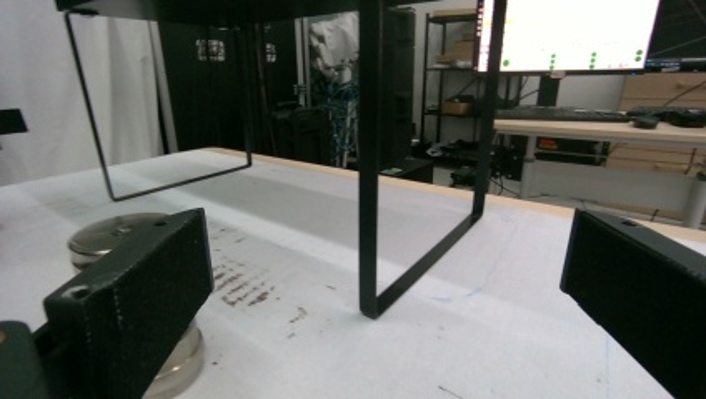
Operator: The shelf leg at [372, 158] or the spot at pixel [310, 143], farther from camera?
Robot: I think the spot at pixel [310, 143].
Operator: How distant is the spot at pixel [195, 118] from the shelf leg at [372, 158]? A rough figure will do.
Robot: 7 feet or so.
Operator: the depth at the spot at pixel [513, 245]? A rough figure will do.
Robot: Roughly 1 foot.
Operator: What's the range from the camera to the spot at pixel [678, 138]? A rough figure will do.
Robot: Close to 3 feet.
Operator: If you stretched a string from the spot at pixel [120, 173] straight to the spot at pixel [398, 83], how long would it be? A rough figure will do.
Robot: Looks like 7 feet.
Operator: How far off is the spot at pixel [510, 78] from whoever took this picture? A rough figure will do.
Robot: I'd say 9 feet.
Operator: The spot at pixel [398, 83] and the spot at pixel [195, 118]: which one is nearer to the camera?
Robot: It's the spot at pixel [195, 118].
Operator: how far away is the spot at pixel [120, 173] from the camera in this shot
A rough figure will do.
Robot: The depth is 2 feet.
